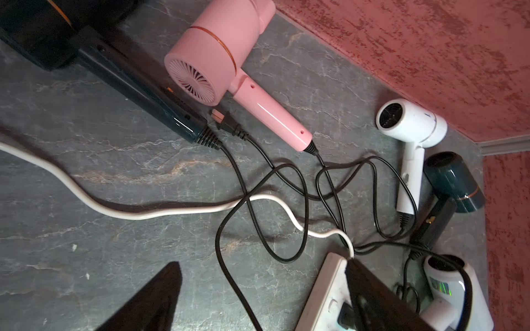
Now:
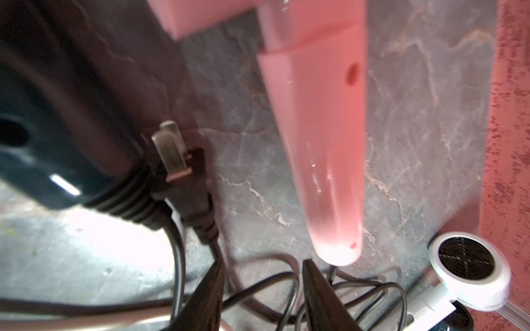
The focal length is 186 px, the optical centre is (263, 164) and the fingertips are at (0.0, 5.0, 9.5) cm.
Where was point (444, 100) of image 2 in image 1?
[302, 62]
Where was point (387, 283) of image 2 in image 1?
[366, 158]
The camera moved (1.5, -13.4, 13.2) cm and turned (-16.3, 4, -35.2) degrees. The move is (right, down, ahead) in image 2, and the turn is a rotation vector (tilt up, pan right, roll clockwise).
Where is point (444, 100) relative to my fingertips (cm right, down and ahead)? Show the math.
Match in image 1: (302, 62)
Lens distortion: small, but non-square pixels can throw off triangulation
Depth ≈ 14.6 cm
Right of the camera ≈ 14.3 cm
Down from the camera ≈ -4.7 cm
Offset = (right, down, depth) - fingertips = (14.3, -4.7, 14.6) - (0.0, 5.0, 9.5) = (14.3, -9.7, 5.1) cm
If I closed now, would that point be between the fingertips? no
